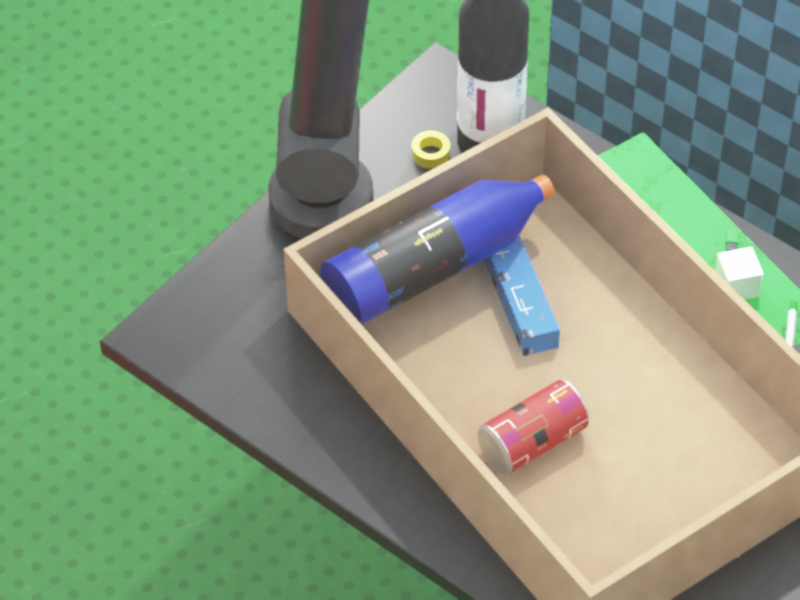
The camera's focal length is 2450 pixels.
Say how far the block seen at x=740, y=272 is from the spot at pixel x=605, y=561. In feet, please.
Answer:
roughly 1.4ft
distance camera the bottle seen at x=432, y=245
In feet, please.
Answer:
roughly 9.7ft
From this vantage point, how far off is the spot at pixel x=438, y=431, in feet?
Answer:
roughly 9.2ft
In this picture, how far from the camera is the can seen at x=533, y=426, in feet?
Answer:
roughly 9.4ft
the block seen at x=740, y=272 further from lens than the spot at pixel x=536, y=84
Answer:
no
Calculate the distance from the can seen at x=533, y=426 to the bottle seen at x=432, y=245. In feet, please.
Answer:
roughly 0.9ft
